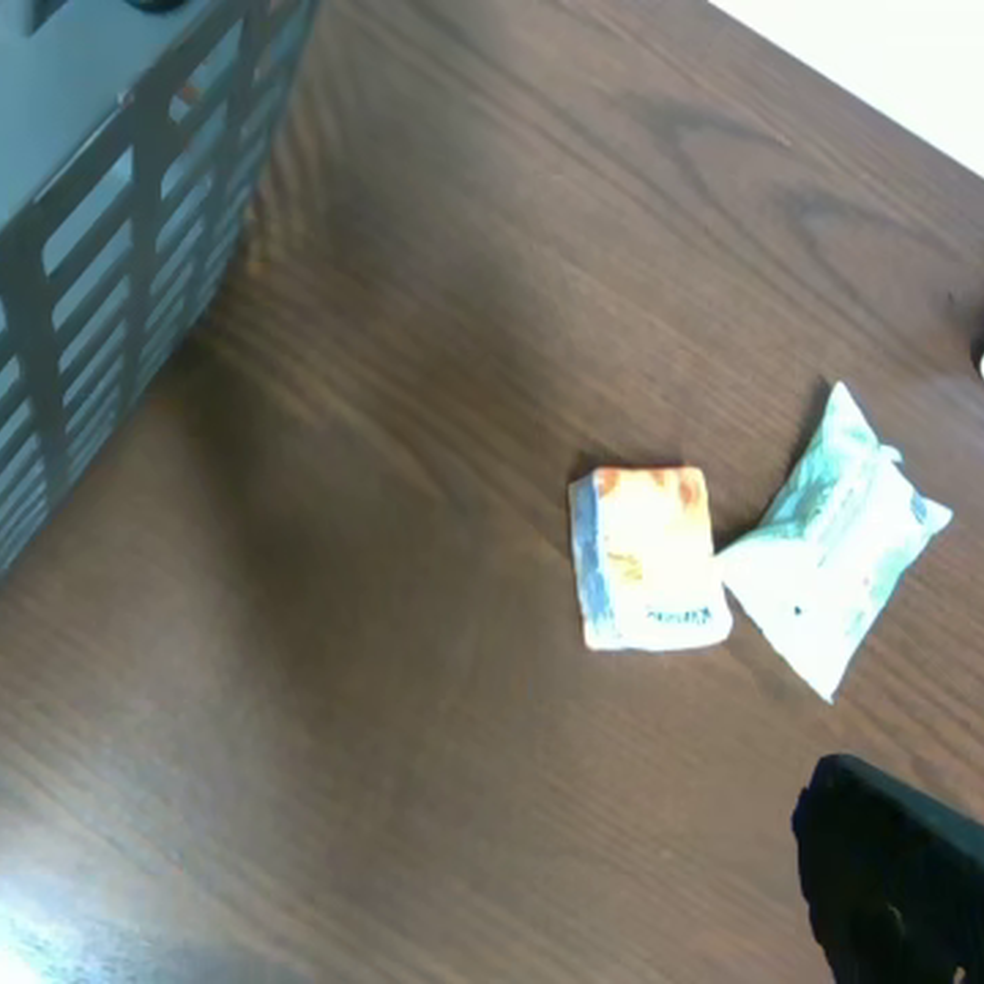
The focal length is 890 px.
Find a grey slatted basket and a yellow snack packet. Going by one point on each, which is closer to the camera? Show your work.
Grey slatted basket: at (129, 217), depth ≈ 18.0 cm
Yellow snack packet: at (651, 602), depth ≈ 36.2 cm
Comparison: 18.0 < 36.2
Closer to the camera: grey slatted basket
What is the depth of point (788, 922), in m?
0.365
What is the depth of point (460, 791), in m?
0.351
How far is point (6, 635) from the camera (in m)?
0.328
